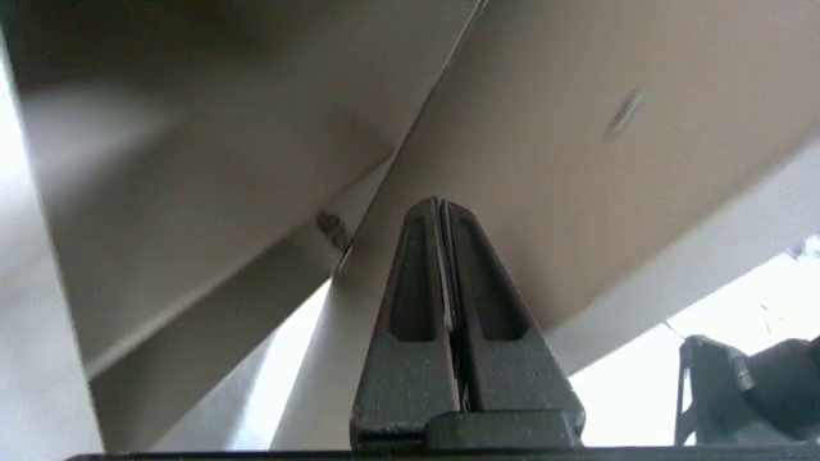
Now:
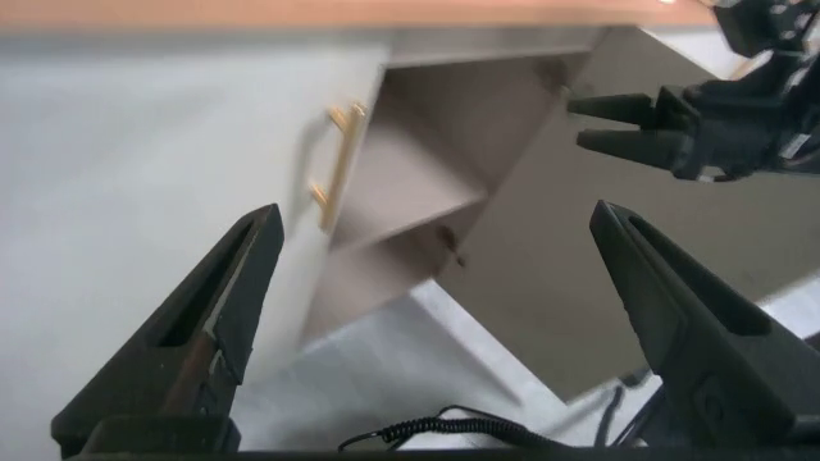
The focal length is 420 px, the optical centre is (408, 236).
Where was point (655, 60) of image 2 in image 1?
out of view
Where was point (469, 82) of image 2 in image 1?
out of view
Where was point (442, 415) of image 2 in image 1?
out of view
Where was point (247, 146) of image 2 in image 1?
out of view
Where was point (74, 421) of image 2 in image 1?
on the gripper
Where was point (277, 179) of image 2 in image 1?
out of view
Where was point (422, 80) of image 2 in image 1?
out of view
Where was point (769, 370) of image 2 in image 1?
on the gripper
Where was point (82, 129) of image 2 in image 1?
out of view
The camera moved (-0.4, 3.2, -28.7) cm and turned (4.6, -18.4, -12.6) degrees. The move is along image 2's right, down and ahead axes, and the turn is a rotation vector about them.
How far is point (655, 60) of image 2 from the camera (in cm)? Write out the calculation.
In image 1: out of view, so can't triangulate
Depth ≈ 52.8 cm
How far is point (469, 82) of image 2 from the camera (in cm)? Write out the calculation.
In image 1: out of view, so can't triangulate
Depth ≈ 74.2 cm
